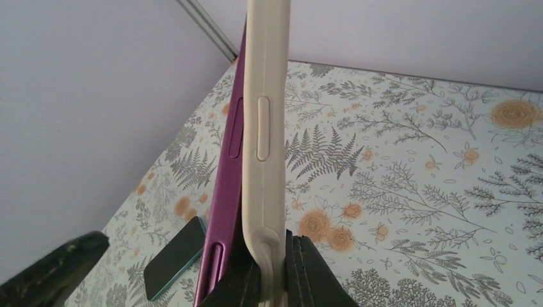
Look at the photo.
> Range to the surface at column 87, row 153? Use centimeters.
63.6 cm
> Range to the surface at column 238, row 165? Use centimeters.
8.5 cm
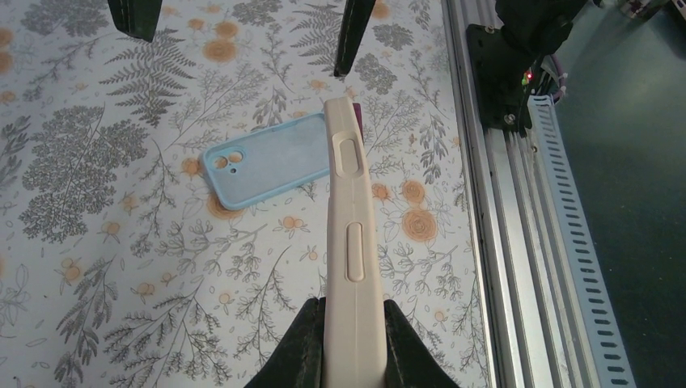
> Range to the surface at column 65, row 340? Use centimeters.
27.6 cm
> Range to the surface at column 495, row 131? Use centimeters.
46.5 cm
